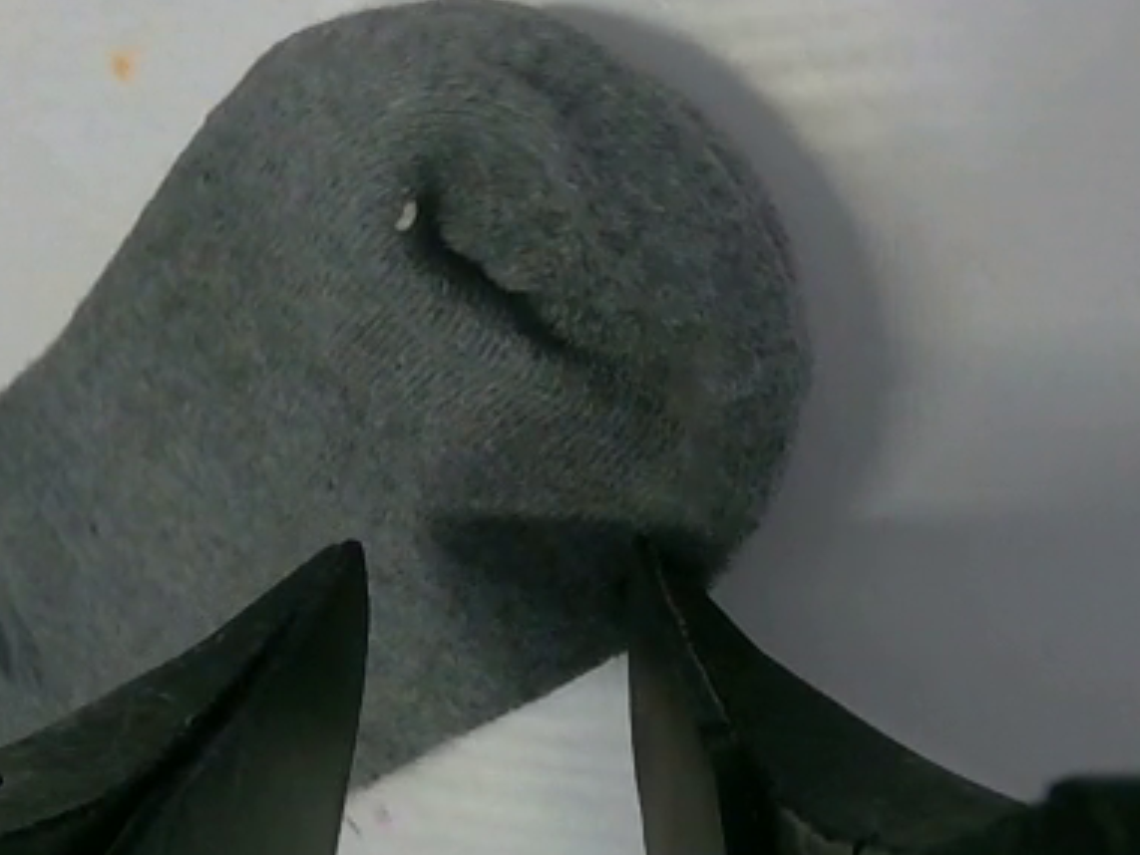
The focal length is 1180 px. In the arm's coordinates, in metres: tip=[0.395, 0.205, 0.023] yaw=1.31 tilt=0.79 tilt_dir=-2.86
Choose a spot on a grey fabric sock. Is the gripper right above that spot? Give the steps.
Grey fabric sock: at (447, 306)
Spot straight below the gripper: (521, 562)
Error right in the image ≈ -0.008 m
Error up in the image ≈ 0.034 m
Image right, in the arm's axes = (cos(yaw), sin(yaw)) = (cos(1.31), sin(1.31)) = (0.258, 0.966)
Image up, in the arm's axes = (-sin(yaw), cos(yaw)) = (-0.966, 0.258)
Move = error right · image right + error up · image up = -0.008 · (0.258, 0.966) + 0.034 · (-0.966, 0.258) = (-0.035, 0.001) m
New position = tip + move = (0.395, 0.205) + (-0.035, 0.001) = (0.360, 0.206) m
Length of the move = √((-0.035)² + 0.001²) = 0.035 m
Lined up (within 0.02 m)? 0.035 ≥ 0.02, so no
